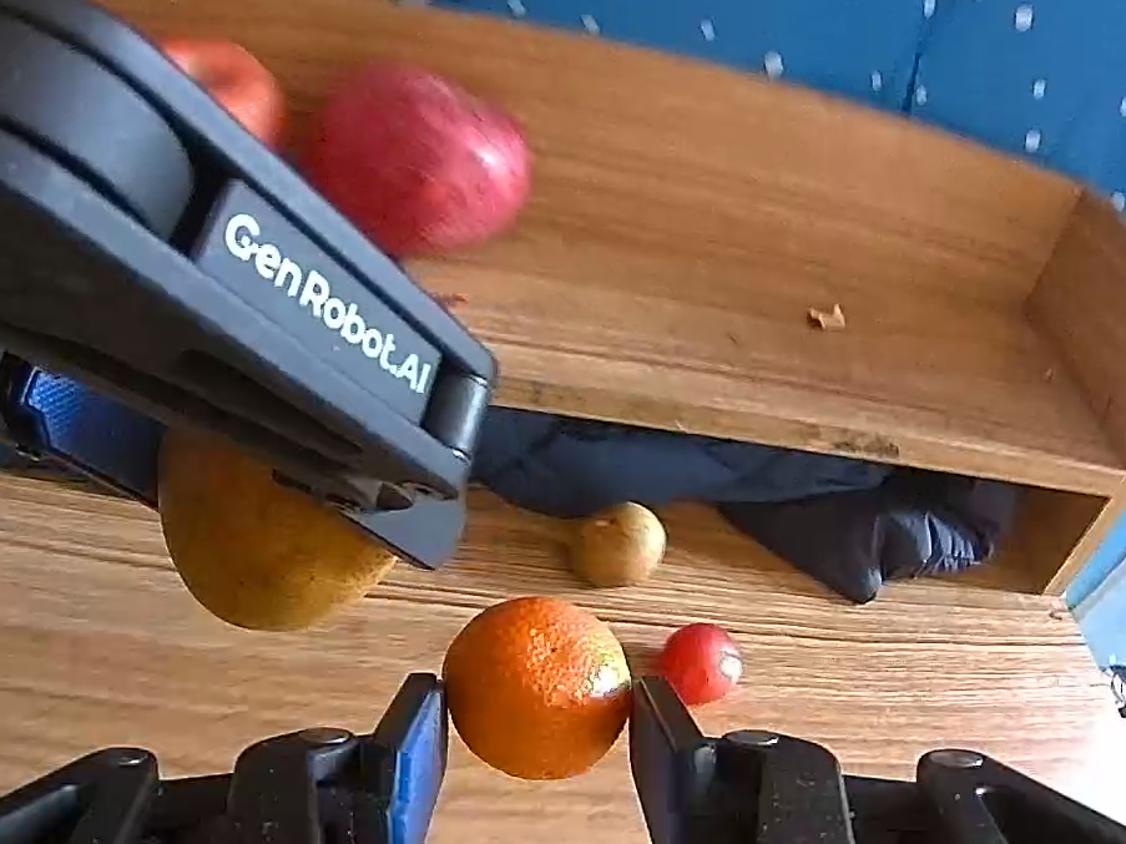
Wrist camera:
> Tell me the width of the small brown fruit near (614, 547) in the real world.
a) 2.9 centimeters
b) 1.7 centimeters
a)
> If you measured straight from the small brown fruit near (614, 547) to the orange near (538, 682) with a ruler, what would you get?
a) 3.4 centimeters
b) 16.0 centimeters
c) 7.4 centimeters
b)
